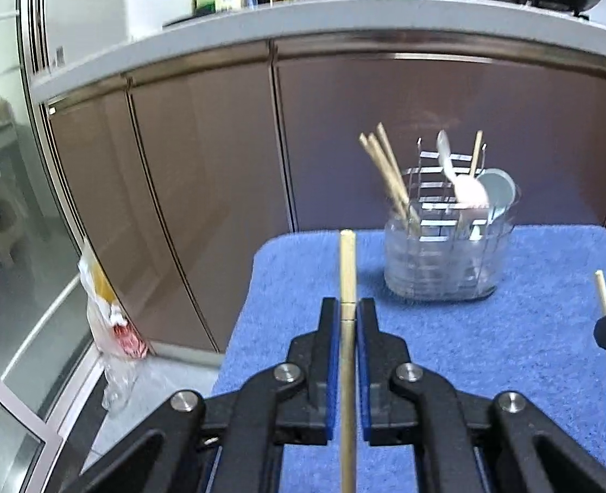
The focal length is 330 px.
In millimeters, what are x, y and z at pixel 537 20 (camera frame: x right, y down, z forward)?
(285, -283, 268)

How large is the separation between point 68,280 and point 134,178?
567 mm

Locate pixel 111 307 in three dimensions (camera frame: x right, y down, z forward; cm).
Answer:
(-52.9, 17.3, 79.9)

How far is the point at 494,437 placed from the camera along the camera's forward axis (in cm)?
6.0

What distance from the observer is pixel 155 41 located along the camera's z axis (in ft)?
1.278

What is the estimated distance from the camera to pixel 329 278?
0.430 m

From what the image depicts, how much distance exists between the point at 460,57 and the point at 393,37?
3.52 inches

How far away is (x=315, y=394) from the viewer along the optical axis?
7.7cm

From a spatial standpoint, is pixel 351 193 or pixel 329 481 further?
pixel 351 193

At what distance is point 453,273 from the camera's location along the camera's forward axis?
33.1cm

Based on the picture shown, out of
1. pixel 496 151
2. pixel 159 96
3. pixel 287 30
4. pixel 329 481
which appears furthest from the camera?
pixel 159 96

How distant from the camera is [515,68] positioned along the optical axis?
32.1cm

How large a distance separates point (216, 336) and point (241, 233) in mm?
325

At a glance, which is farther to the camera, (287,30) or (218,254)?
(218,254)

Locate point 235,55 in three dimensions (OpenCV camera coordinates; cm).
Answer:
(-9.9, -25.3, 39.4)

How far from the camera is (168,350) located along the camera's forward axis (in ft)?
2.836

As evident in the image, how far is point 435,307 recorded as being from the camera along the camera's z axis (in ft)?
1.187

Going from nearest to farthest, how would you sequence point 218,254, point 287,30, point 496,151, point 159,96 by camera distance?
point 287,30 → point 496,151 → point 159,96 → point 218,254

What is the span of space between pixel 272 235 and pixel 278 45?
0.297m

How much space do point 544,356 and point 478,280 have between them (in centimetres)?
11.7

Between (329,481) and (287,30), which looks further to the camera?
(287,30)

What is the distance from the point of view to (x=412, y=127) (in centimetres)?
40.5

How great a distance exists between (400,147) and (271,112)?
184 mm
